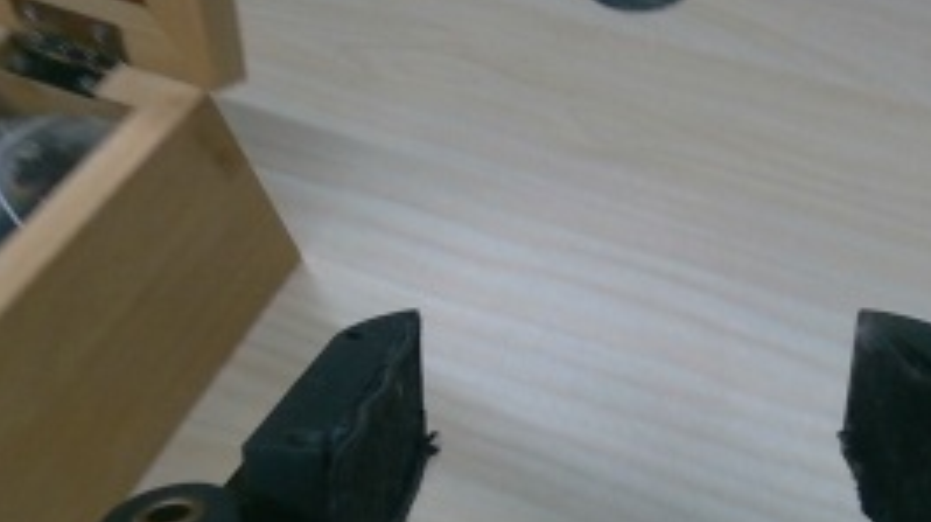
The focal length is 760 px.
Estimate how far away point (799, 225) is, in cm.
25.4
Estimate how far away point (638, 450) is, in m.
0.21
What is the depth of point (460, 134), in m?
0.28
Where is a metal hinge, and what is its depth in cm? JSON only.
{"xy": [61, 50], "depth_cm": 20.3}
